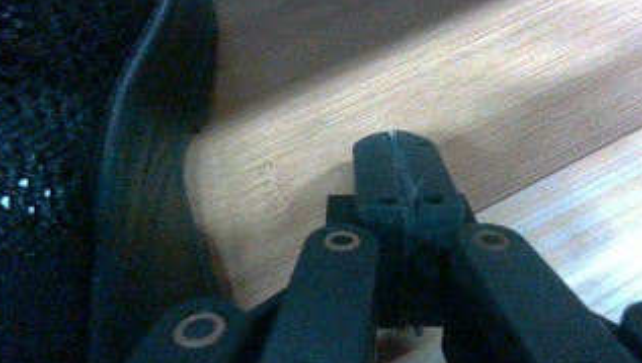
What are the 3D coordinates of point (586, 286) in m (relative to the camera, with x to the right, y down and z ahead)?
(0.060, 0.024, 0.096)

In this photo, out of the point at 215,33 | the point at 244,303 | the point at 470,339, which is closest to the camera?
the point at 470,339

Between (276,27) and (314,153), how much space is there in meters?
0.055

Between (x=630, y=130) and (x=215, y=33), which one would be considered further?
(x=215, y=33)

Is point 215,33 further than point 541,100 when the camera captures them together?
Yes

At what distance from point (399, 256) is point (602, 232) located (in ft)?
0.186

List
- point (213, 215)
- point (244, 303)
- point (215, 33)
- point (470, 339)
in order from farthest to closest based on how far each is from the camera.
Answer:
point (215, 33), point (213, 215), point (244, 303), point (470, 339)

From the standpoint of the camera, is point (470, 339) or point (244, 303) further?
point (244, 303)

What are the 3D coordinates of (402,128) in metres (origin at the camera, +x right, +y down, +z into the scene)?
(0.023, -0.015, 0.124)

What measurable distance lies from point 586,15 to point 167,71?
0.414ft

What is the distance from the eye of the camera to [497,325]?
0.187 feet

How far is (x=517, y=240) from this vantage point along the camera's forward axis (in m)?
0.070

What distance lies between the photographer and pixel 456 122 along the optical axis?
121mm

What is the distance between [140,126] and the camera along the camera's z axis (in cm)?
11.0

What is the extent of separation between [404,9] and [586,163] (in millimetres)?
76

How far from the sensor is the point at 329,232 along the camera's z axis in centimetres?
7.5

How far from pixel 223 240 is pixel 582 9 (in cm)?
12.8

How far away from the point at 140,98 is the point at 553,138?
0.107 meters

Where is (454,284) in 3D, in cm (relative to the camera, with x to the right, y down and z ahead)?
(2.2, 1.7, 7.2)

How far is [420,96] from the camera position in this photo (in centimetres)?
12.7

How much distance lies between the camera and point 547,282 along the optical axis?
0.060m

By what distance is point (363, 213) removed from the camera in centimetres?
7.7

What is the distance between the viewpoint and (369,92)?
132 mm
